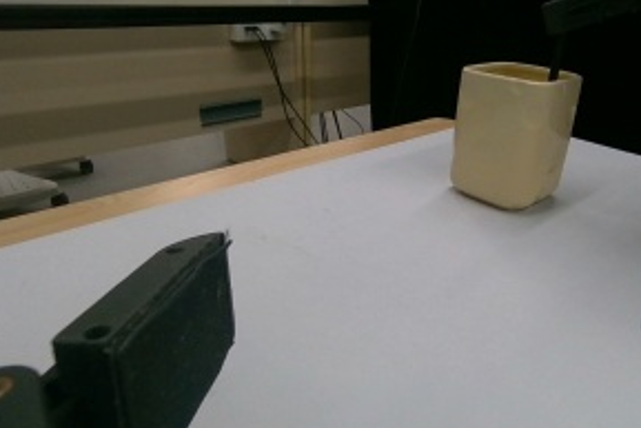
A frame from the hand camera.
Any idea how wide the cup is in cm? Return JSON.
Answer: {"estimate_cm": 9.4}
